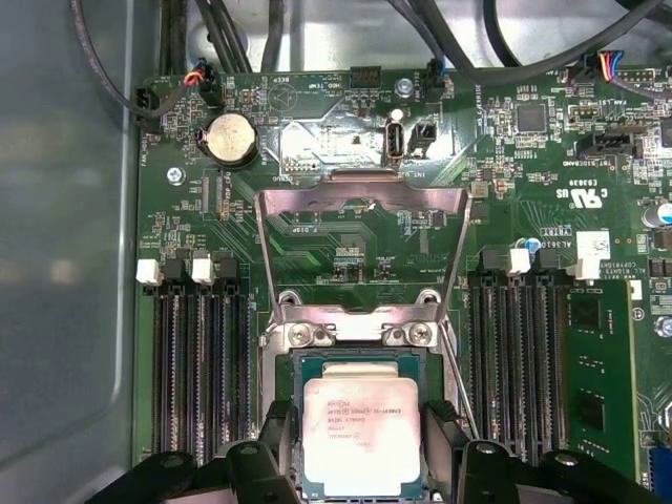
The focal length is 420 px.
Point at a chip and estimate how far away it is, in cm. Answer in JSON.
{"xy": [530, 116], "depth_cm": 17.0}
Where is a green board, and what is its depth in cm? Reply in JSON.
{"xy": [505, 146], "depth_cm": 17.0}
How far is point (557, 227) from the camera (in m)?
0.167
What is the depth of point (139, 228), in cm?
17.1
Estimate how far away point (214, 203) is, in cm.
17.1
